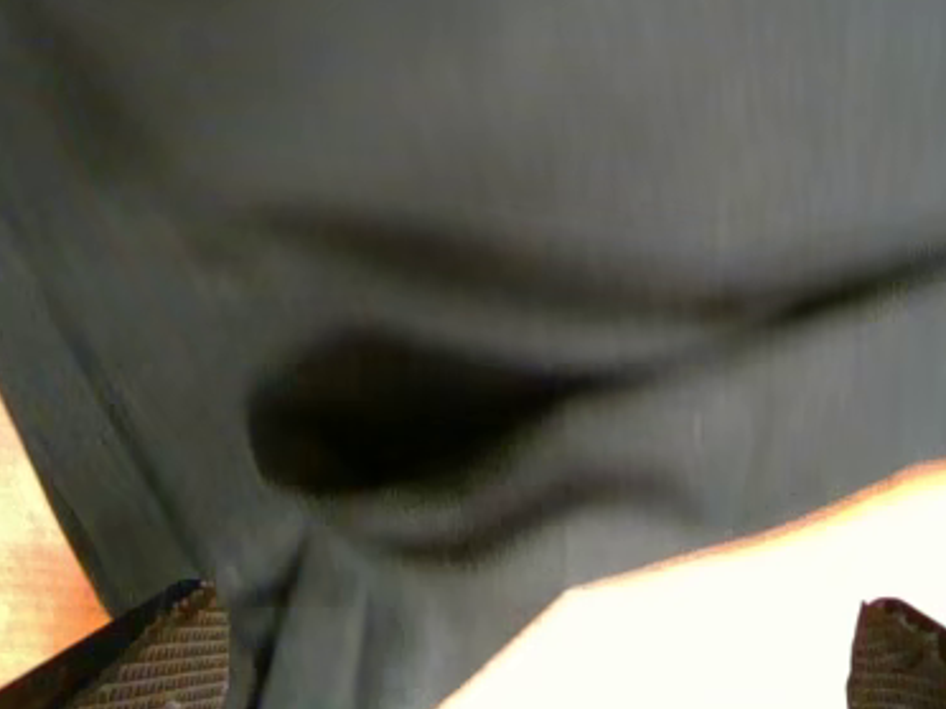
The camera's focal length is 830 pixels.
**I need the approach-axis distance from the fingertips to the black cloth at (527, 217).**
The black cloth at (527, 217) is 9.8 centimeters ahead.

